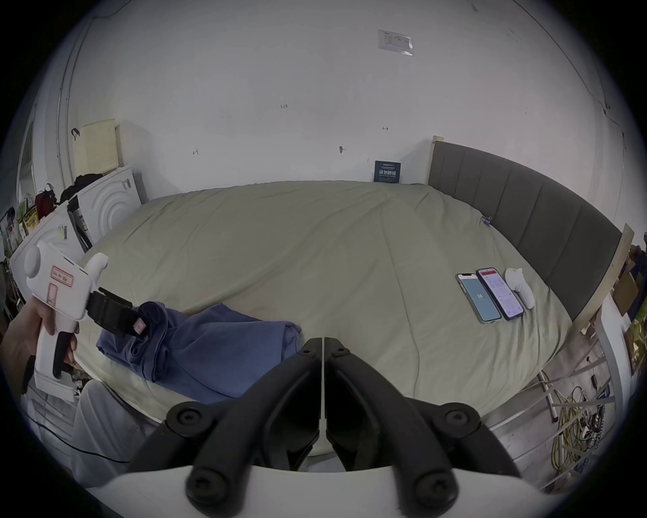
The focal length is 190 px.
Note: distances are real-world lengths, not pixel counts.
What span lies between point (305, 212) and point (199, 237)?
0.371 meters

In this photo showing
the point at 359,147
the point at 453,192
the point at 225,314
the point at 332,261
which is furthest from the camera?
the point at 359,147

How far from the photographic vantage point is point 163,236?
55.3 cm

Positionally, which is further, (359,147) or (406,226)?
(359,147)

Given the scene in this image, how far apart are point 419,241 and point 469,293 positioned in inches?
8.42

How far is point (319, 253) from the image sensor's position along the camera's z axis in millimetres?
469

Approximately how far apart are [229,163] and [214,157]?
12.1cm

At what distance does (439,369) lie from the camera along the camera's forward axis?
234 millimetres

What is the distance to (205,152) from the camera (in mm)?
1005

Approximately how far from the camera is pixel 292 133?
0.990 m

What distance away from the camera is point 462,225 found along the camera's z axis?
575 mm

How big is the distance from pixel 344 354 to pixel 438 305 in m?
0.339

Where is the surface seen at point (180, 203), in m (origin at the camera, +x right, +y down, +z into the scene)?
(-0.801, -0.311, 0.851)

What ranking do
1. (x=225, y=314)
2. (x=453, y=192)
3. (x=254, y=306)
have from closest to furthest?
1. (x=225, y=314)
2. (x=254, y=306)
3. (x=453, y=192)

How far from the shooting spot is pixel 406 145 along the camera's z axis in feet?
3.353

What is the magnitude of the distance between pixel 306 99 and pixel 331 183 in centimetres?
55.4

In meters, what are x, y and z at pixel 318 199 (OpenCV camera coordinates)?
(-0.023, -0.249, 0.774)

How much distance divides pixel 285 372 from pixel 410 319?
12.18 inches

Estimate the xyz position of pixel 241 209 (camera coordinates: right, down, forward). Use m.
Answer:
(-0.327, -0.197, 0.705)

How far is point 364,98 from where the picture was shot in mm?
861

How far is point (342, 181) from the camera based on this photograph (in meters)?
1.063

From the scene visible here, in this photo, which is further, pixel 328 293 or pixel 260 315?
pixel 328 293

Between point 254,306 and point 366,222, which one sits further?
point 366,222
